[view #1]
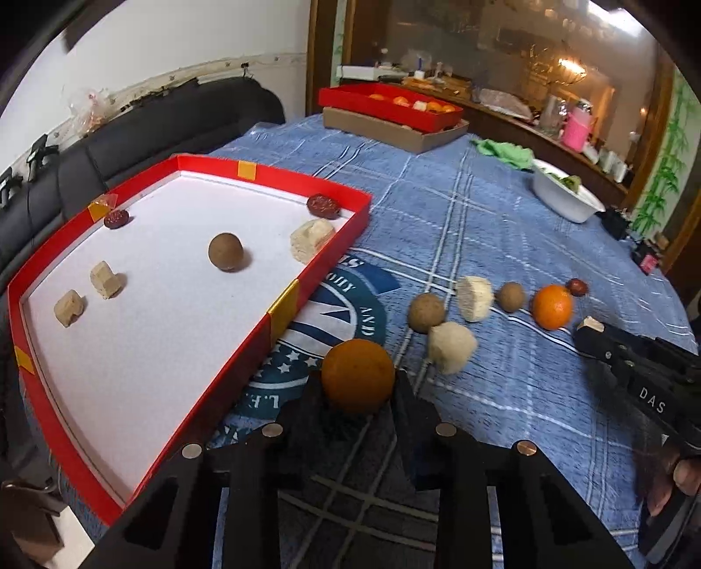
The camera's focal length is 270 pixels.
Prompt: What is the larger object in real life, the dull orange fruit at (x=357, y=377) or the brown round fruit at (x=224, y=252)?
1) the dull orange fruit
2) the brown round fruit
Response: 1

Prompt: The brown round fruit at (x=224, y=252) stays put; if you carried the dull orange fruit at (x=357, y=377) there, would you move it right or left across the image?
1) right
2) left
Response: 2

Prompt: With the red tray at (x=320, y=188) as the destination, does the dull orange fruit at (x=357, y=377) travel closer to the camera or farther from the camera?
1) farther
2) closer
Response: 1

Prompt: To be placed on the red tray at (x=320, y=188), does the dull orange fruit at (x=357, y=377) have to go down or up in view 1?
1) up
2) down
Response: 1

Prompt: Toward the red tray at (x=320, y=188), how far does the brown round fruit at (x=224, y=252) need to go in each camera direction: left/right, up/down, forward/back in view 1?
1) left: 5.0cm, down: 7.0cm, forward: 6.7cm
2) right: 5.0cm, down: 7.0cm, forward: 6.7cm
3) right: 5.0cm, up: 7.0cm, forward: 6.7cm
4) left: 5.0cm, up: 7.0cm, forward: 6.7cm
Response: 3

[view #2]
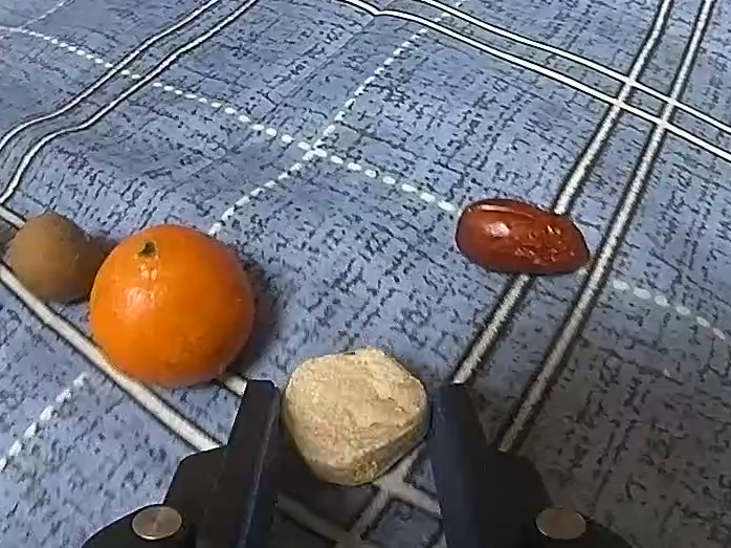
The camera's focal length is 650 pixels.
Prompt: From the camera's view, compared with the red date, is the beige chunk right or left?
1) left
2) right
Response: 1

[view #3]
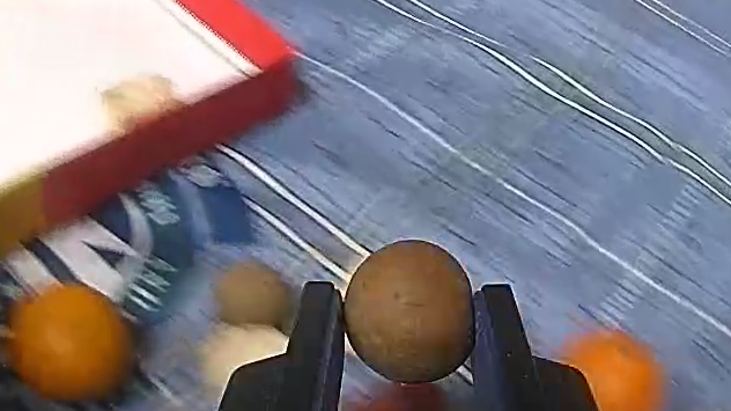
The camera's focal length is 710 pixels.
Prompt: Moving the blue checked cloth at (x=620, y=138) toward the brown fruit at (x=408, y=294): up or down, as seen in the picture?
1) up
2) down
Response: 2

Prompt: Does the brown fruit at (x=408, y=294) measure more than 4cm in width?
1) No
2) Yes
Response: 1

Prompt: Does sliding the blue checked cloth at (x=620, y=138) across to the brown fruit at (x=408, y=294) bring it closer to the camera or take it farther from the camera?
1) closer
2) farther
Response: 1

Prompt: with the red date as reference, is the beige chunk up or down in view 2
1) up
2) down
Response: 2

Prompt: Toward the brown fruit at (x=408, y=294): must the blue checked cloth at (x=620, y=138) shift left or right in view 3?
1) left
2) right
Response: 1

